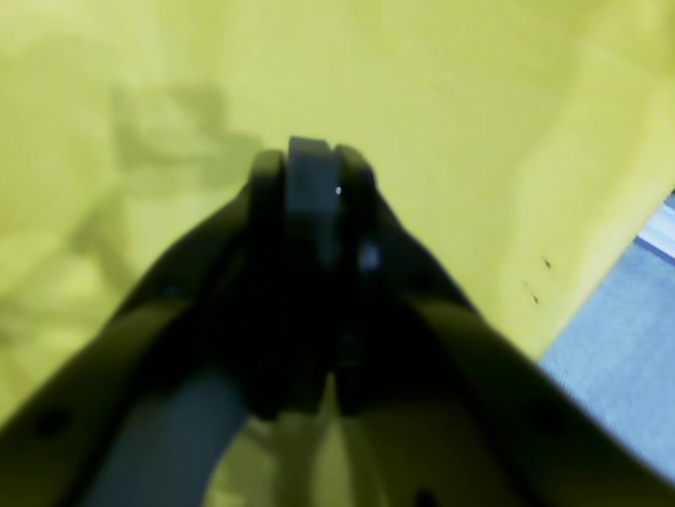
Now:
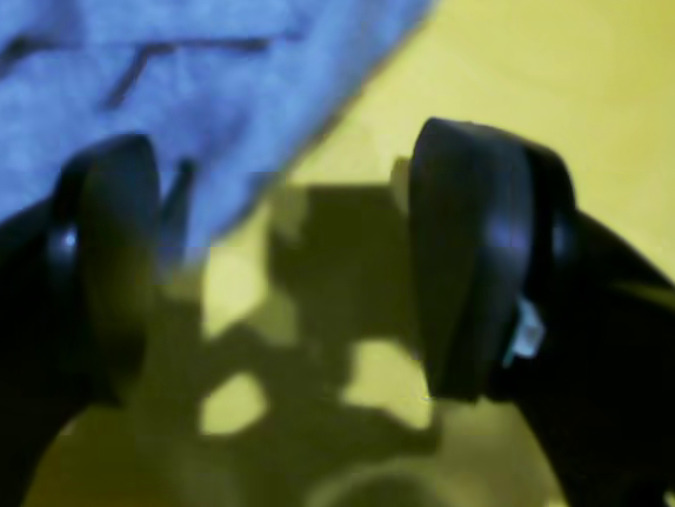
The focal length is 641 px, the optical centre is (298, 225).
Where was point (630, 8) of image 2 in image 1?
out of view
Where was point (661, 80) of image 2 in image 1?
out of view
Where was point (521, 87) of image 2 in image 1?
out of view
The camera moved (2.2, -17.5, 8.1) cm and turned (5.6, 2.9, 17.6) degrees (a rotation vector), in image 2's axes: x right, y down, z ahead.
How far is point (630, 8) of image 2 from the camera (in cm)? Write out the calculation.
Match in image 1: out of view, so can't triangulate
Depth by eye: about 17.7 cm
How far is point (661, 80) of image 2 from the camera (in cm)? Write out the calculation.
Match in image 1: out of view, so can't triangulate
Depth by eye: about 17.5 cm
